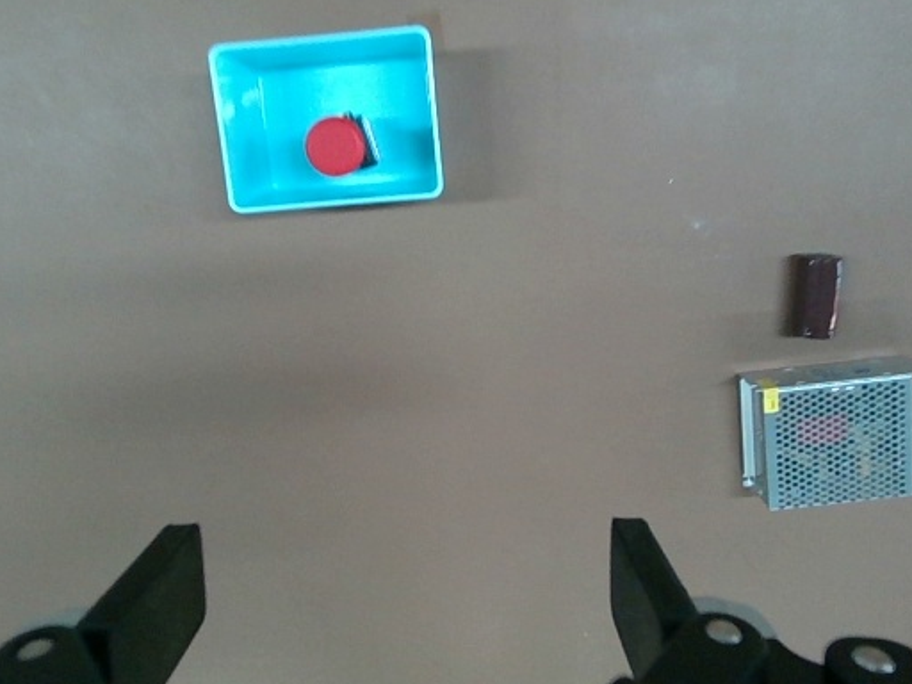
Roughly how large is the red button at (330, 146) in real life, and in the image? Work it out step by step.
Physical size ≈ 3.8 cm
Edge pixels: (307, 146), (366, 146)
Size in the image = 366 − 307 = 59 px
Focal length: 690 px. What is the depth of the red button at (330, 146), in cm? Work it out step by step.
Distance = focal length × physical size / size in the image = 690 × 3.8 / 59 = 44.4 cm
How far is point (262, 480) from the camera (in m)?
0.572
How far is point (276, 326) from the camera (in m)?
0.548
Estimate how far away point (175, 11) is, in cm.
50.7
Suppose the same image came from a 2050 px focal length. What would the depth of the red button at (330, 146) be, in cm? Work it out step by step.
Distance = focal length × physical size / size in the image = 2050 × 3.8 / 59 = 132.0 cm
